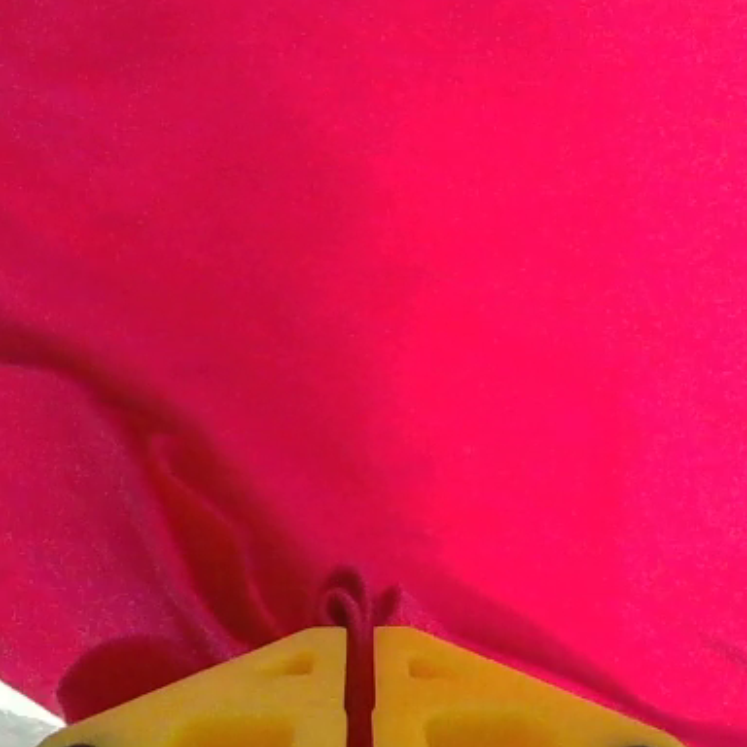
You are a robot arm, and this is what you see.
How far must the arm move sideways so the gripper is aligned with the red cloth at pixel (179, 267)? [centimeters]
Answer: Left 4.2 centimetres
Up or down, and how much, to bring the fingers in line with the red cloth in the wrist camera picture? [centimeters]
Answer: Up 1.9 centimetres
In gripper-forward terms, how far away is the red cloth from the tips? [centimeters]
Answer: ~10.6 centimetres
